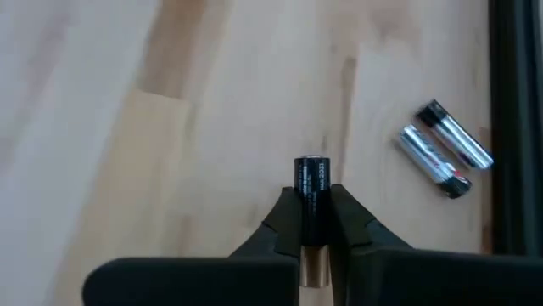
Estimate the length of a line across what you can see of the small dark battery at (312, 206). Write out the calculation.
Actual size ≈ 3.1 cm
Edges: (312, 155), (312, 246)
Size in pixels = 246 - 155 = 91 px
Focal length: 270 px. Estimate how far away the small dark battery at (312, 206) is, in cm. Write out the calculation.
Depth = focal length · actual size / size in pixels = 270 · 3.1 / 91 = 9.2 cm
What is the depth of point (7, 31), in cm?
15.6
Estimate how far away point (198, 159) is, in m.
0.15
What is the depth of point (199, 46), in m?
0.17
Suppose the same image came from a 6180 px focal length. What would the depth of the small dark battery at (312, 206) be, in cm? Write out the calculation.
Depth = focal length · actual size / size in pixels = 6180 · 3.1 / 91 = 210.5 cm
